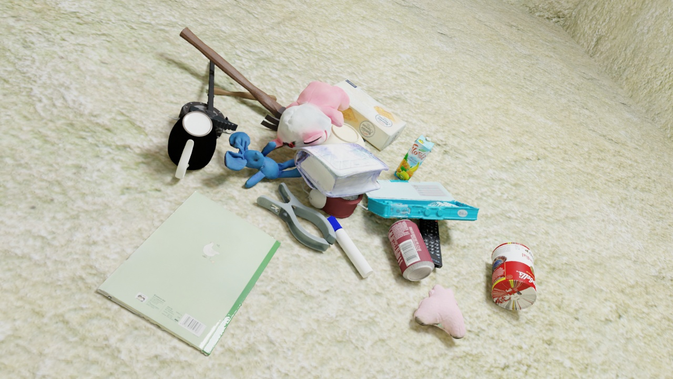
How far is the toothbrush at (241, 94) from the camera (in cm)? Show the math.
Edge pixels: (214, 91), (276, 99)
Real size across the line of sight ≈ 14.8 cm
Size in pixels = √((276 − 214)² + (99 − 91)²) = 63 px
Focal length ≈ 480 px
Distance from the camera = focal length × real size ÷ size in pixels = 480 × 14.8 ÷ 63 = 112.8 cm
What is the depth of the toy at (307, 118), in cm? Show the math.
Edge pixels: (336, 86), (277, 147)
Real size across the line of sight ≈ 18.3 cm
Size in pixels = √((336 − 277)² + (147 − 86)²) = 85 px
Distance from the camera = focal length × real size ÷ size in pixels = 480 × 18.3 ÷ 85 = 103.3 cm
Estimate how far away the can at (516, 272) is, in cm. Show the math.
Edge pixels: (513, 242), (513, 310)
Real size across the line of sight ≈ 14.3 cm
Size in pixels = 310 − 242 = 68 px
Distance from the camera = focal length × real size ÷ size in pixels = 480 × 14.3 ÷ 68 = 100.9 cm
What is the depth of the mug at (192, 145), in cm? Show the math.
Edge pixels: (192, 111), (192, 170)
Real size across the line of sight ≈ 10.6 cm
Size in pixels = 170 − 111 = 59 px
Distance from the camera = focal length × real size ÷ size in pixels = 480 × 10.6 ÷ 59 = 86.2 cm
